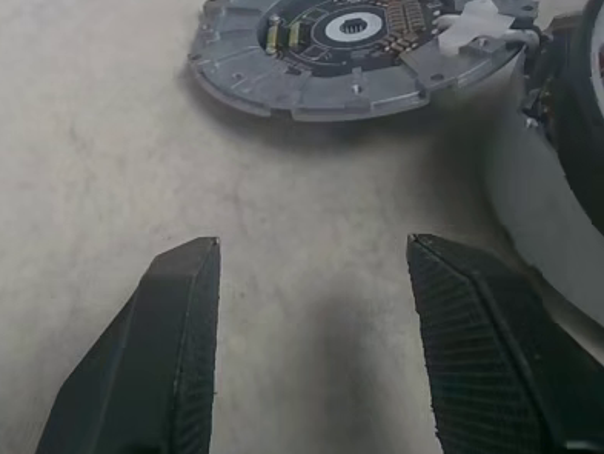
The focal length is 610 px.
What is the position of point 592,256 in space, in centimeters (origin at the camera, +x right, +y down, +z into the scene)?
(4.7, 0.5, 10.3)

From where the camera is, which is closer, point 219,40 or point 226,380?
point 226,380

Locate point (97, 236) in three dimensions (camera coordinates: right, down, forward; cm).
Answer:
(-4.3, 0.2, 12.4)

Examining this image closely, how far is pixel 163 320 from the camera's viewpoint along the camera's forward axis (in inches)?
2.94

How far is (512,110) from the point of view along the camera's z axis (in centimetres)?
12.1

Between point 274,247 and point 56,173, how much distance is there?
5.5cm

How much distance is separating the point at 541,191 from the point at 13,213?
0.352ft

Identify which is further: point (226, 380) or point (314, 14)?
point (314, 14)

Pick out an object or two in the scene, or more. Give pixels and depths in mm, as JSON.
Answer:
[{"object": "lid", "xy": [361, 23], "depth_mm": 149}]

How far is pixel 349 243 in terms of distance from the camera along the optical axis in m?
0.12

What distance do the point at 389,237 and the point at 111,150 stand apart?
0.223ft

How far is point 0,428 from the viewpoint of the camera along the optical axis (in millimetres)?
99

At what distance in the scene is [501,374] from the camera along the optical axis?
72 mm

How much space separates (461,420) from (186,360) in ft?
0.14

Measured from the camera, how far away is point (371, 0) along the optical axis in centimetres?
15.9

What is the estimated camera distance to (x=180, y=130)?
14.4 centimetres

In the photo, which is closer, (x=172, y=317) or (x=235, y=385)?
(x=172, y=317)

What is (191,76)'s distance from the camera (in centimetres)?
15.6
